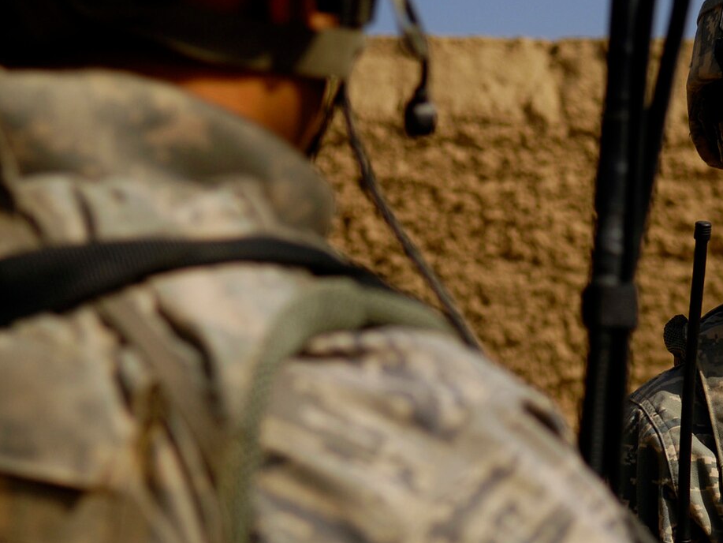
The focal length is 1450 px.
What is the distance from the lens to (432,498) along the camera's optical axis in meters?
0.98

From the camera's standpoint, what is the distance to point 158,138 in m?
1.10

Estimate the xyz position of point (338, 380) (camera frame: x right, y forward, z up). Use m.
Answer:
(-0.02, 1.02, -0.08)

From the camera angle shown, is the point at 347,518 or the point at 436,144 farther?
the point at 436,144

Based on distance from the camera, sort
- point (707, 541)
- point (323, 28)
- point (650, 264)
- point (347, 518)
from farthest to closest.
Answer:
point (650, 264)
point (707, 541)
point (323, 28)
point (347, 518)

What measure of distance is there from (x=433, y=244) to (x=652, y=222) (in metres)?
0.83

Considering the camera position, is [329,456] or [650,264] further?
[650,264]

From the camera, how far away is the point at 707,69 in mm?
2765

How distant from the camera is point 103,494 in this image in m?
0.96

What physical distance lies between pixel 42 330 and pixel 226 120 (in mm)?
237

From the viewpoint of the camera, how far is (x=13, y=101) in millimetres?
1085

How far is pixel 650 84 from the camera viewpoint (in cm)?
594

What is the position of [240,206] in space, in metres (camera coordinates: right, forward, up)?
(-0.09, 1.12, 0.05)

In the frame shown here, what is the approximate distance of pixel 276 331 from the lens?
3.30 ft

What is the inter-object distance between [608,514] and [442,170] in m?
4.44

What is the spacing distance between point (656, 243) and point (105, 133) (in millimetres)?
4440

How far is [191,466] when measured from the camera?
3.15 feet

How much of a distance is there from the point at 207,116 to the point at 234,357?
0.74 ft

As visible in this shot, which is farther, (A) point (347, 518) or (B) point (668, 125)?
(B) point (668, 125)

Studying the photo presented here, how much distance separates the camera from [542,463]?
3.35ft

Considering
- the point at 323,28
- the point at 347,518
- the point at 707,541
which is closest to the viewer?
the point at 347,518

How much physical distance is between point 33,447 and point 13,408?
3 centimetres

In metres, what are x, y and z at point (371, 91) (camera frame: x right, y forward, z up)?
(0.04, 5.45, 0.66)
